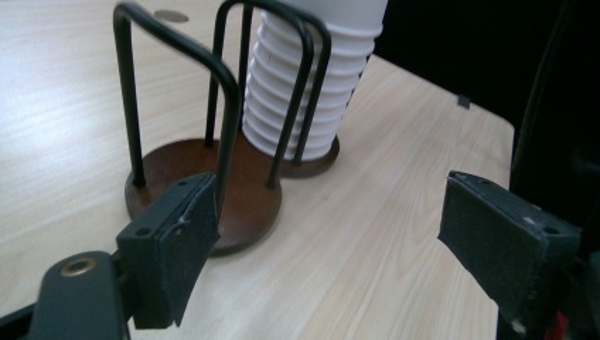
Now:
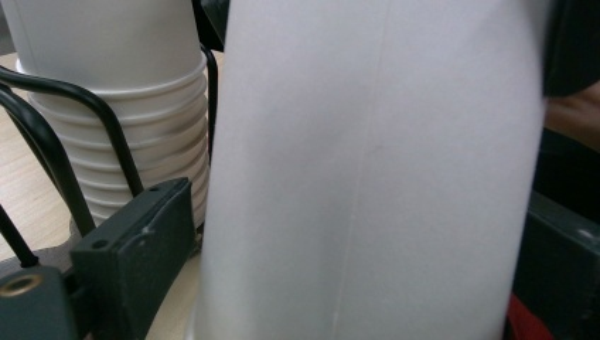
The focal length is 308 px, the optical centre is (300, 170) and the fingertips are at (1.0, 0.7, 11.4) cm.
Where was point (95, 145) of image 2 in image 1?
[289, 60]
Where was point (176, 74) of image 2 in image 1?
[364, 26]
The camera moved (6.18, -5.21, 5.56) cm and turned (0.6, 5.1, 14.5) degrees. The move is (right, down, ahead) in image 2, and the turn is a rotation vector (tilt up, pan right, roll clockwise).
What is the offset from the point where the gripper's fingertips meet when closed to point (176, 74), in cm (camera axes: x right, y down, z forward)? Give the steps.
Match in image 1: (364, 26)
Lens distortion: small
With the camera's turn undone = (364, 26) rotated by (-0.6, -5.1, -14.5) degrees = (299, 23)
Parallax in x = 299 − 176 = 123 px
Pixels from centre = 299 − 300 = -1 px
Depth = (focal length × move right − pixels from centre × move ahead) ÷ parallax = (308 × 6.18 − (-1) × 5.56) ÷ 123 = (1903.44 − (-5.56)) ÷ 123 = 1909 ÷ 123 = 15.5 cm
Right of the camera = (x − centre x) × depth ÷ focal length = (176 − 300) × 15.5 ÷ 308 = -6.2 cm
Down from the camera = (y − centre y) × depth ÷ focal length = (74 − 170) × 15.5 ÷ 308 = -4.8 cm
Offset = (right, down, depth) − fingertips = (-6.2, -4.8, 15.5) − (1.0, 0.7, 11.4) = (-7.2, -5.5, 4.1) cm
Between the fingers? no
